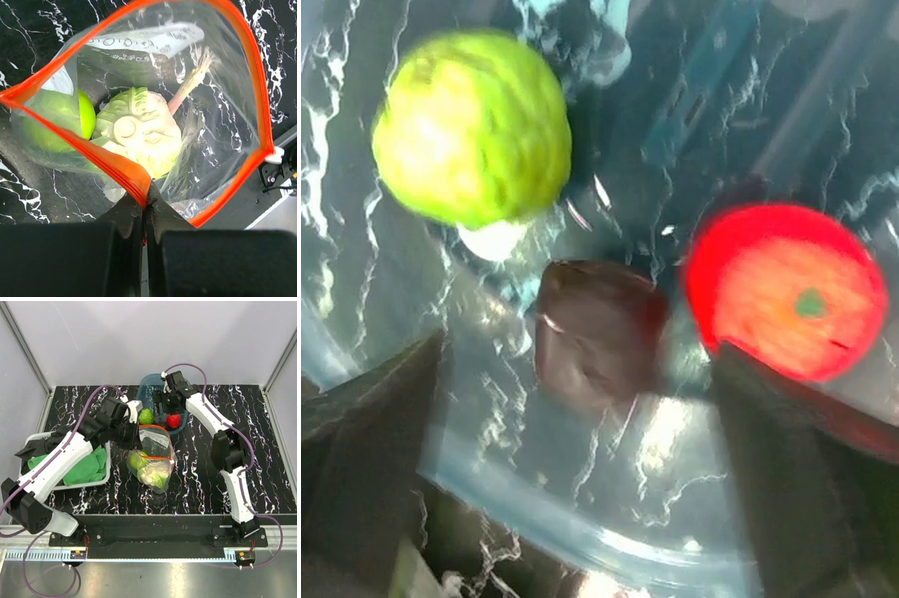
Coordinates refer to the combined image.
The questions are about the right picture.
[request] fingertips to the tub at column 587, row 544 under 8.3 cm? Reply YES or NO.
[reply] NO
